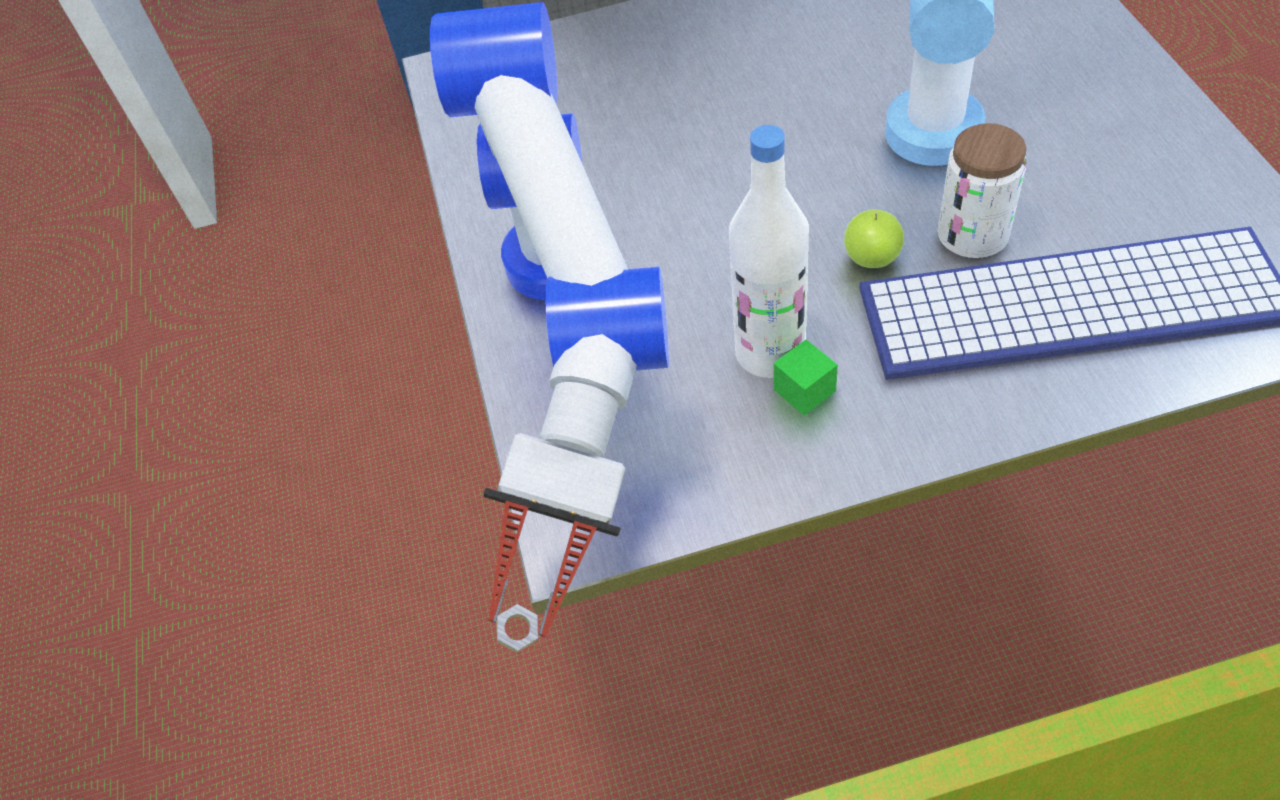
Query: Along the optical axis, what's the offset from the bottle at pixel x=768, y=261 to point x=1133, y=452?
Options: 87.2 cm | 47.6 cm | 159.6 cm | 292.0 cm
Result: 87.2 cm
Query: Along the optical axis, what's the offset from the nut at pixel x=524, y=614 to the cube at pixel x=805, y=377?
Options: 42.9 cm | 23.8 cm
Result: 23.8 cm
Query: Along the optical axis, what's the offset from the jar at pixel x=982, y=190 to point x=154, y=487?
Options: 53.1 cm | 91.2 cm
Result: 91.2 cm
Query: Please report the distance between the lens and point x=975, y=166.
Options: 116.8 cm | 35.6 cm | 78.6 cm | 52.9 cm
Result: 116.8 cm
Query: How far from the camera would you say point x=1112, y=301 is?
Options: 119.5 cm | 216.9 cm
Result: 119.5 cm
